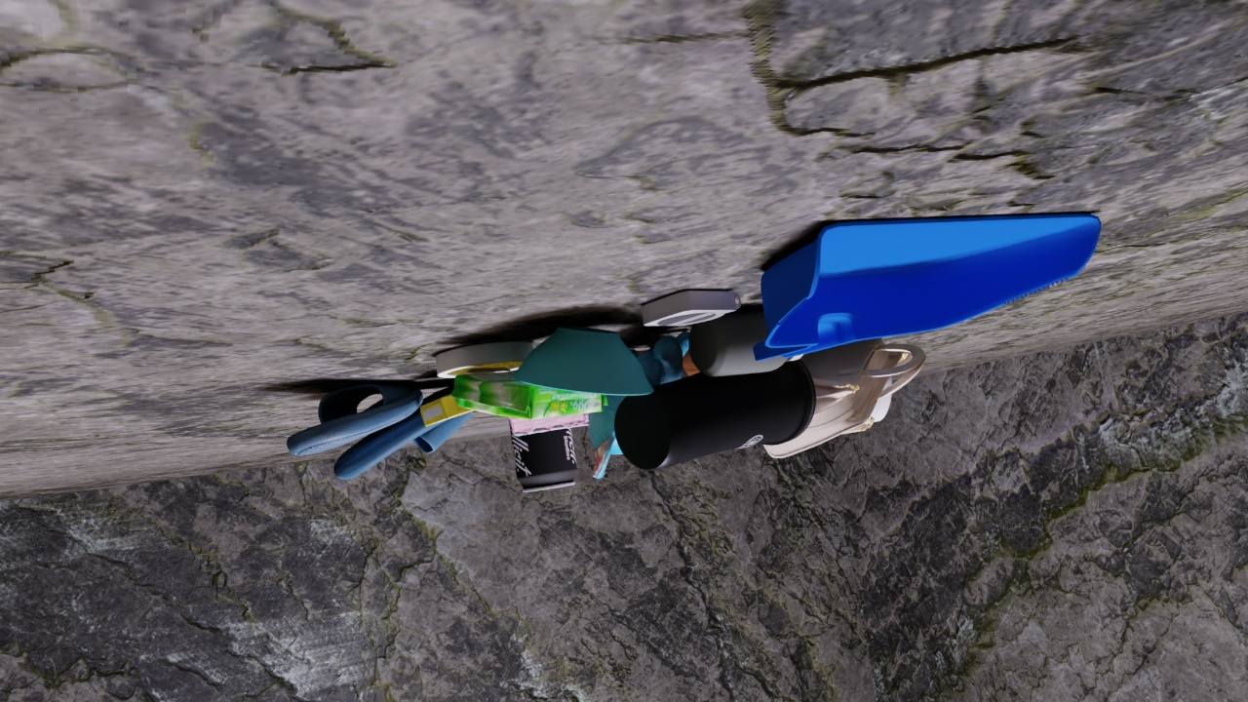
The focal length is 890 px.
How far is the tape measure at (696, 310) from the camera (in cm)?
72.6
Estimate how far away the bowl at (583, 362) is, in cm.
75.8
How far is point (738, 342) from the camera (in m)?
0.814
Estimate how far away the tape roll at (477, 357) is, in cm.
84.7
